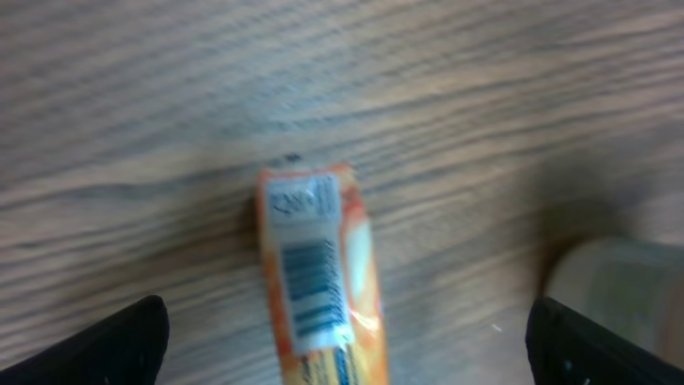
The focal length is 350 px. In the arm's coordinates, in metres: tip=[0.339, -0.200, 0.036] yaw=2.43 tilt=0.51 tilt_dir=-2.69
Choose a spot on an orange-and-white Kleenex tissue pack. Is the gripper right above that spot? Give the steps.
Orange-and-white Kleenex tissue pack: at (314, 226)
Going straight down, the gripper lands at: (339, 316)
Gap right in the picture ≈ -0.008 m
Gap up in the picture ≈ 0.026 m
Picture right, in the arm's axes = (cos(yaw), sin(yaw)) = (cos(2.43), sin(2.43)) = (-0.757, 0.653)
Picture up, in the arm's axes = (-sin(yaw), cos(yaw)) = (-0.653, -0.757)
Move = gap right * picture right + gap up * picture up = -0.008 * (-0.757, 0.653) + 0.026 * (-0.653, -0.757) = (-0.011, -0.025) m
Target = tip + move = (0.339, -0.200) + (-0.011, -0.025) = (0.328, -0.225) m
Distance to move = sqrt((-0.011)^2 + (-0.025)^2) = 0.027 m
Lined up (within 0.02 m)? 0.027 >= 0.02, so no
